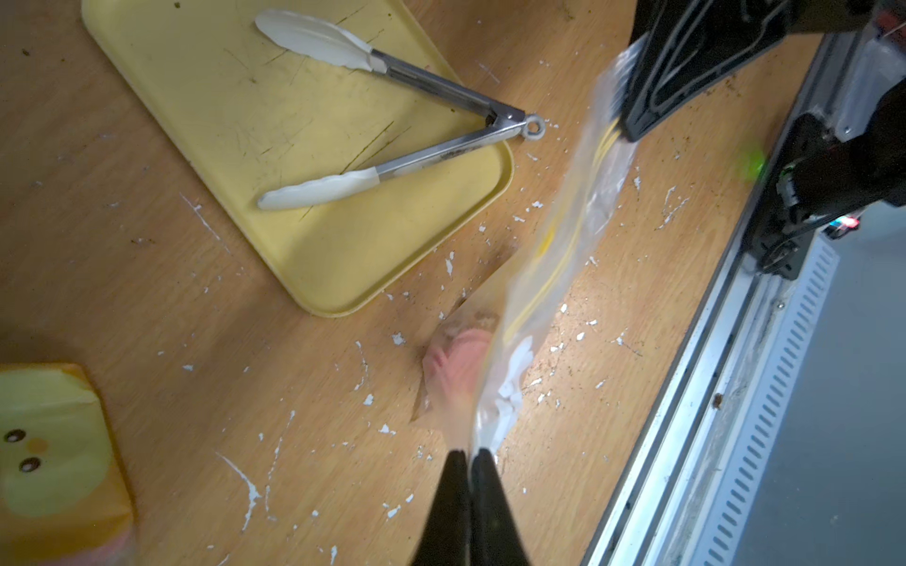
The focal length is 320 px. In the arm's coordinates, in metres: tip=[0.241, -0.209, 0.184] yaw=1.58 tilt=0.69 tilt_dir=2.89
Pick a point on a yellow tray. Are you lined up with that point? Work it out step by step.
Yellow tray: pixel (272, 119)
Going straight down, the gripper lands at: (418, 392)
Gap right in the picture: about -0.127 m
Gap up in the picture: about 0.211 m
Picture right, in the arm's axes = (cos(yaw), sin(yaw)) = (cos(1.58), sin(1.58)) = (-0.009, 1.000)
Picture up, in the arm's axes = (-sin(yaw), cos(yaw)) = (-1.000, -0.009)
Move = gap right * picture right + gap up * picture up = -0.127 * (-0.009, 1.000) + 0.211 * (-1.000, -0.009) = (-0.210, -0.129) m
New position = tip + move = (0.241, -0.209) + (-0.210, -0.129) = (0.031, -0.338) m
Length of the move = sqrt((-0.210)^2 + (-0.129)^2) = 0.246 m
Lined up (within 0.02 m)? 0.246 >= 0.02, so no
